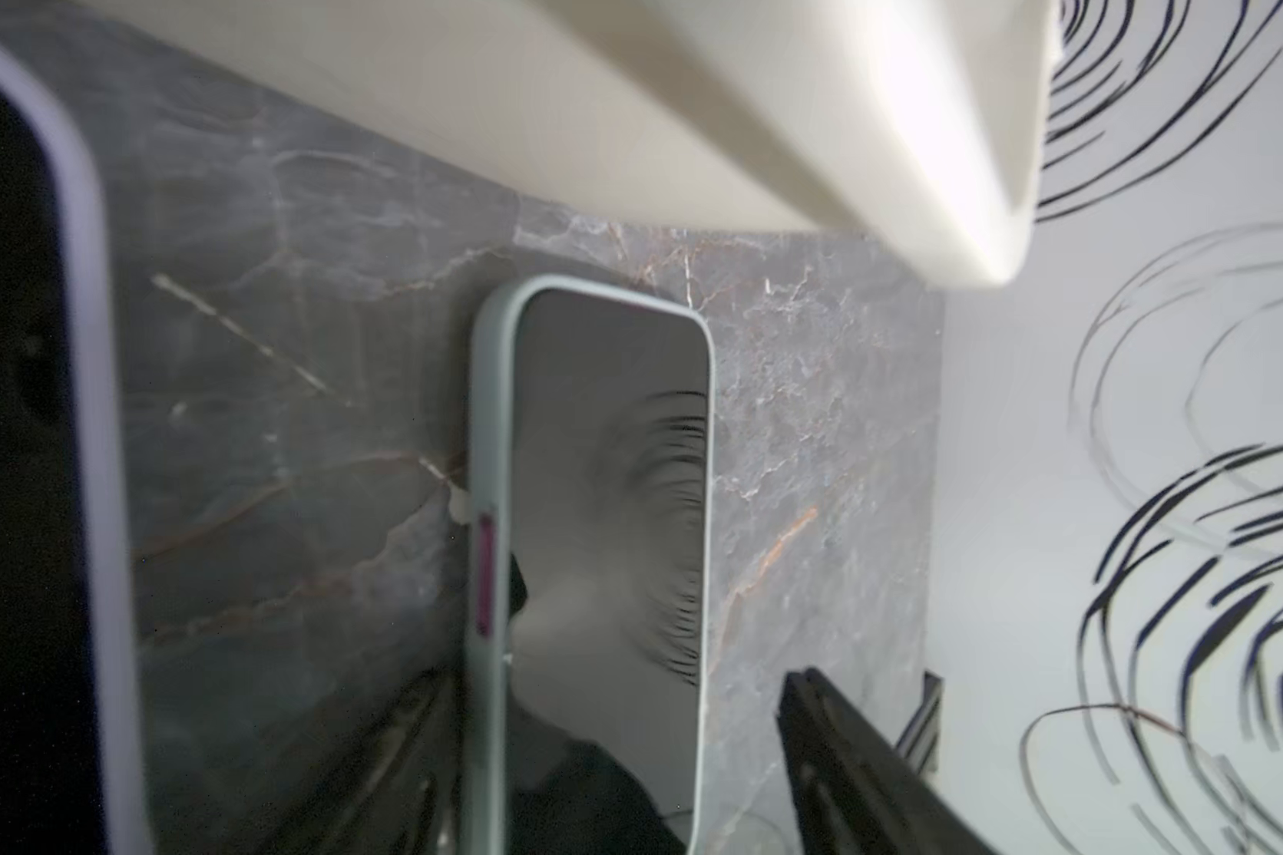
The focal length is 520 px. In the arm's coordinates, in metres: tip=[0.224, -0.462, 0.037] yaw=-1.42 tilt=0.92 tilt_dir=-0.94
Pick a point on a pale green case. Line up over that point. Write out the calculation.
Pale green case: pixel (602, 531)
Going straight down, the gripper lands at: (555, 657)
Offset right in the image ≈ 0.014 m
Offset up in the image ≈ 0.021 m
Image right, in the arm's axes = (cos(yaw), sin(yaw)) = (cos(-1.42), sin(-1.42)) = (0.150, -0.989)
Image up, in the arm's axes = (-sin(yaw), cos(yaw)) = (0.989, 0.150)
Move = offset right · image right + offset up · image up = 0.014 · (0.150, -0.989) + 0.021 · (0.989, 0.150) = (0.023, -0.011) m
Target = tip + move = (0.224, -0.462) + (0.023, -0.011) = (0.247, -0.473) m
Length of the move = √(0.023² + (-0.011)²) = 0.025 m
Lined up already (within 0.02 m)? 0.025 ≥ 0.02, so no
